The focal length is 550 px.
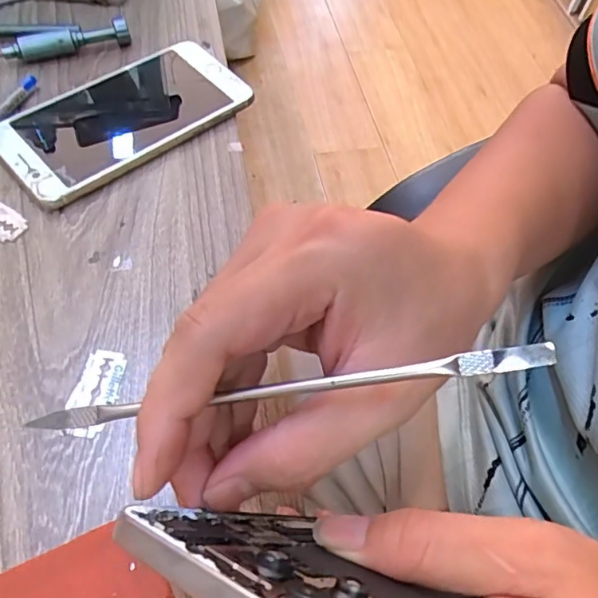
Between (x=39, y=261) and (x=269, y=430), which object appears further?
(x=39, y=261)

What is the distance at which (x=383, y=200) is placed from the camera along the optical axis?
19.89 inches

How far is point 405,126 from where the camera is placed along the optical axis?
1.432 metres

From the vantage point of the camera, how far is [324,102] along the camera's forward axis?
1542mm

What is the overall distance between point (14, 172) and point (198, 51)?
0.495ft

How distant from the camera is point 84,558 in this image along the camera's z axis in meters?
0.186

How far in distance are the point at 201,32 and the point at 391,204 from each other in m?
0.213

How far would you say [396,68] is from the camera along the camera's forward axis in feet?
5.185

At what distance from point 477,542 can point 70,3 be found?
0.458 meters

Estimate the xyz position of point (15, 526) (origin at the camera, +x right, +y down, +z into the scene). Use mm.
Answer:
(-117, 94, 229)

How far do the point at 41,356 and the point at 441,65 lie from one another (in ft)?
5.283

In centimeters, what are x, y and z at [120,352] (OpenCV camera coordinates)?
(-8.8, 2.6, 27.3)

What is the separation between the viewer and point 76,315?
28.2 cm

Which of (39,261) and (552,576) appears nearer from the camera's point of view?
(552,576)

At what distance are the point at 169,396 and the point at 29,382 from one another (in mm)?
137

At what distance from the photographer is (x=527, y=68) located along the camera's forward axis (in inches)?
63.36

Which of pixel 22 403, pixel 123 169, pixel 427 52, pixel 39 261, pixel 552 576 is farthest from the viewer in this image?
pixel 427 52

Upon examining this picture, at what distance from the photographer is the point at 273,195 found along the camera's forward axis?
1.292 m

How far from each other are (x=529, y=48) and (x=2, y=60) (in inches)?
65.65

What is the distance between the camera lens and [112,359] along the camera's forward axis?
0.271m

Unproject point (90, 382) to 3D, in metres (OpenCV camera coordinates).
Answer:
(-0.099, 0.040, 0.264)

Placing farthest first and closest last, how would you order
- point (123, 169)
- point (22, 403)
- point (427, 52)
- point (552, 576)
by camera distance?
point (427, 52)
point (123, 169)
point (22, 403)
point (552, 576)

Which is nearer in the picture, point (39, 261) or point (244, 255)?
point (244, 255)
